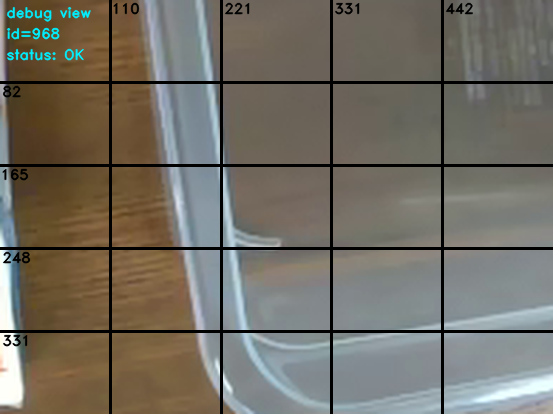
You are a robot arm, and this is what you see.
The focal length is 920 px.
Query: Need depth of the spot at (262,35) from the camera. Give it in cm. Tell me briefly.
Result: It's 25.3 centimetres away.
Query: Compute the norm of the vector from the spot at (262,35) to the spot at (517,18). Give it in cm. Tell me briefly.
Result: Around 7.7 centimetres.
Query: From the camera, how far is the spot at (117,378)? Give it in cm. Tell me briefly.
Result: The camera is 25.1 centimetres from the spot at (117,378).
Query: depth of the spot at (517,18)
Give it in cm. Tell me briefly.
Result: Its depth is about 27.3 centimetres.
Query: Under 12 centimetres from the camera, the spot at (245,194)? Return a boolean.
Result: false
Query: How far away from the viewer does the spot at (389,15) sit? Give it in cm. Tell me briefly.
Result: Roughly 26.2 centimetres.
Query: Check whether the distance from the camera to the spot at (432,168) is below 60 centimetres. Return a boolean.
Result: true
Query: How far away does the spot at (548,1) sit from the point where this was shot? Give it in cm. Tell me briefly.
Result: I'd say 27.5 centimetres.
